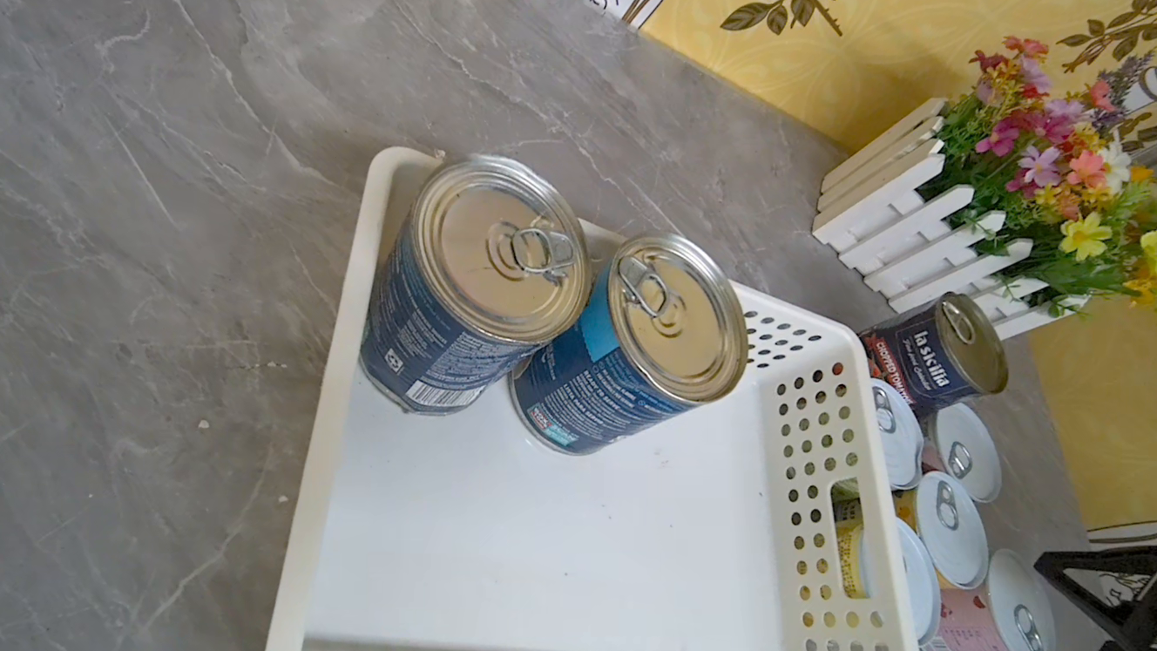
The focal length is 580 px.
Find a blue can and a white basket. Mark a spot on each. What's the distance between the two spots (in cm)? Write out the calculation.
Blue can: pixel (649, 359), depth ≈ 27.2 cm
White basket: pixel (550, 631), depth ≈ 32.2 cm
Offset across the image ≈ 14.7 cm
Depth offset = 32.2 - 27.2 = 5.0 cm
Total distance = √(offset across the image² + depth offset²) = √(14.7² + 5.0²) = 15.5 cm
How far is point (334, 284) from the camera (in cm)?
33.4
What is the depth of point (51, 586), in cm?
23.8
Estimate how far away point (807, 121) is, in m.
0.667
